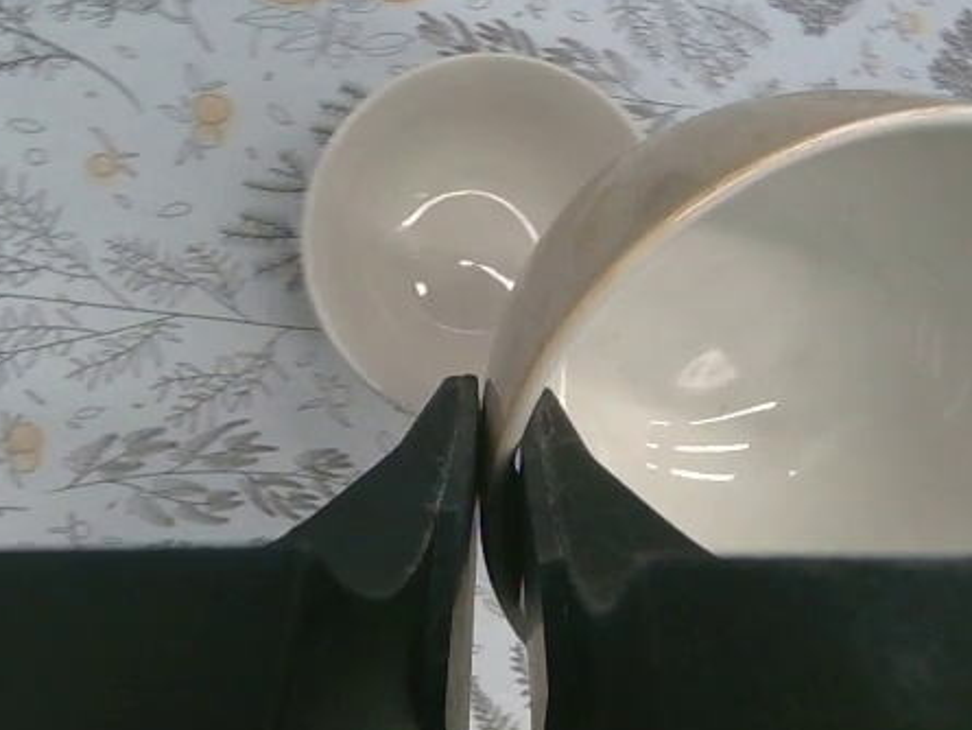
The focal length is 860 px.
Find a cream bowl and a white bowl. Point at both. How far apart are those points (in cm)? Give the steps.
Cream bowl: pixel (837, 322), depth ≈ 18.3 cm
White bowl: pixel (433, 193), depth ≈ 31.9 cm
Offset in the image plane ≈ 10.7 cm
Depth offset = 31.9 − 18.3 = 13.6 cm
Total distance = √(offset in the image plane² + depth offset²) = √(10.7² + 13.6²) = 17.3 cm
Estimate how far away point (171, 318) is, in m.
0.300
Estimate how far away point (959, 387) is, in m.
0.171
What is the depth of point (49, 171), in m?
0.296
